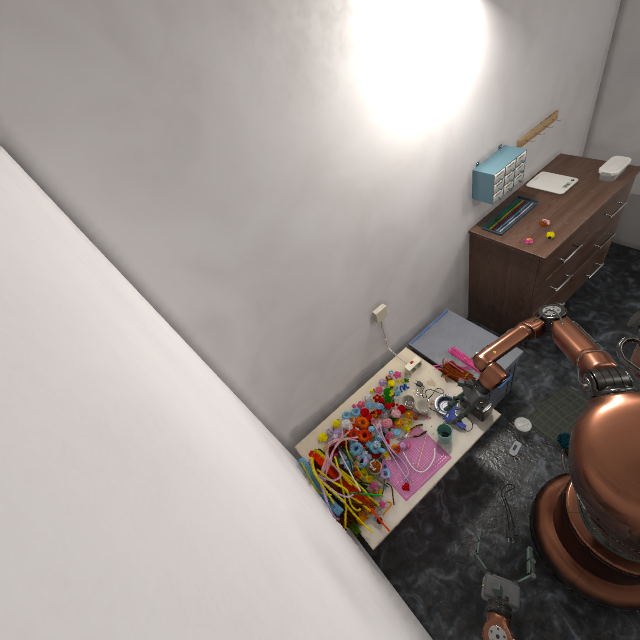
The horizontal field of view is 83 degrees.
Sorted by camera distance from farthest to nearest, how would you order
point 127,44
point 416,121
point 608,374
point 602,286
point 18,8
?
point 602,286 > point 416,121 > point 608,374 > point 127,44 > point 18,8

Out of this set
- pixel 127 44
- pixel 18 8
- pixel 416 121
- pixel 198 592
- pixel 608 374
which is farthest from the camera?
pixel 416 121

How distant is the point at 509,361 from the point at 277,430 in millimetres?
1304

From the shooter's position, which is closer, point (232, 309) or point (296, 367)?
point (232, 309)

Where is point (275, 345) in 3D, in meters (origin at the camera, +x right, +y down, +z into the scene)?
(-0.198, 0.114, 1.598)

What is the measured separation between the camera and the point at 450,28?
1340mm

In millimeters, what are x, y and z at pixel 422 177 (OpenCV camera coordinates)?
(469, -652, 1641)

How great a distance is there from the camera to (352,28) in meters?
1.122

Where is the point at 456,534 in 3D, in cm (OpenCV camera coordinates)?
(69.8, 109.7, 183.4)

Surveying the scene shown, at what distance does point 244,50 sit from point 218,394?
963 mm

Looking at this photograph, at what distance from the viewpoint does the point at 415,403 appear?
6.314 feet

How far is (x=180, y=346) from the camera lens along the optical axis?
1.078 metres

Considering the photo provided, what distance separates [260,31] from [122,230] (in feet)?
2.181

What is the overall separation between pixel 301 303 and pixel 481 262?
1.262 m

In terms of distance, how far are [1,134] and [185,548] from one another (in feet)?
3.200

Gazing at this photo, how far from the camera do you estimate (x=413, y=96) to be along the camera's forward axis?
1.390 metres

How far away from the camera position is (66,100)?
81.4cm

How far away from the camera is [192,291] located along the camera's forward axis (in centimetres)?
123.0

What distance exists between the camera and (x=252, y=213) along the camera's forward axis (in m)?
1.223

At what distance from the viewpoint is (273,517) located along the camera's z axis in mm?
561

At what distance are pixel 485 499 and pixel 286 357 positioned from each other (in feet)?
4.289

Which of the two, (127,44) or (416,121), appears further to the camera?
(416,121)

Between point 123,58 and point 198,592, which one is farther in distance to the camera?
point 123,58
